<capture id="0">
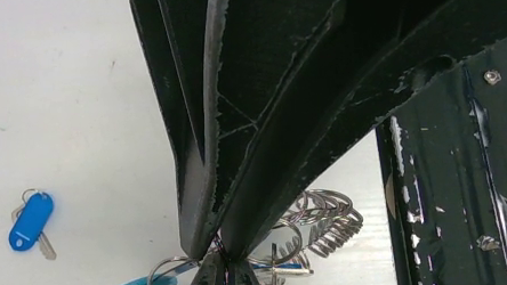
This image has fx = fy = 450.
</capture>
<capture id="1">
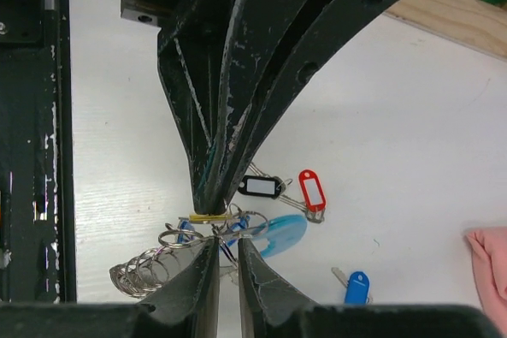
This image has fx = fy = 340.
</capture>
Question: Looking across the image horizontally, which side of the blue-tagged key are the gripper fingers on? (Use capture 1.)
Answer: Left

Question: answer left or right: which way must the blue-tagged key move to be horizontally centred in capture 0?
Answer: Right

